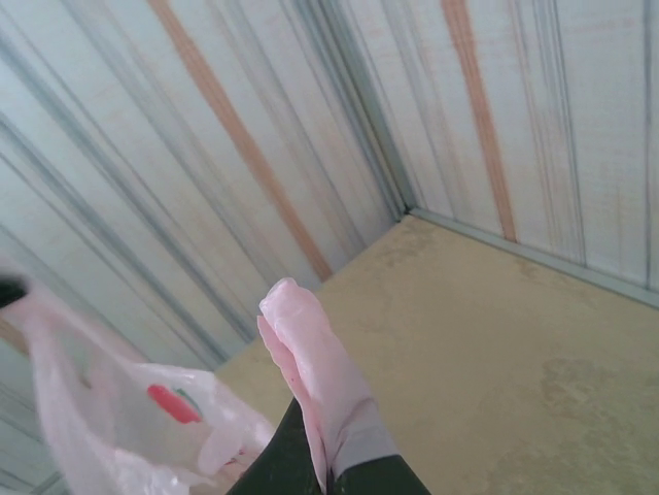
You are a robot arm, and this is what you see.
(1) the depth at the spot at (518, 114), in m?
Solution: 0.567
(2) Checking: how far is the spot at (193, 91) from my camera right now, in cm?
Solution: 71.1
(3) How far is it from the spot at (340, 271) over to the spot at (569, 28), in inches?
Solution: 23.0
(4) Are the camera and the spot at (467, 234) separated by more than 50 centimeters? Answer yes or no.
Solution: yes
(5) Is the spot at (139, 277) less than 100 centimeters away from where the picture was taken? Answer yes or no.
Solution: yes
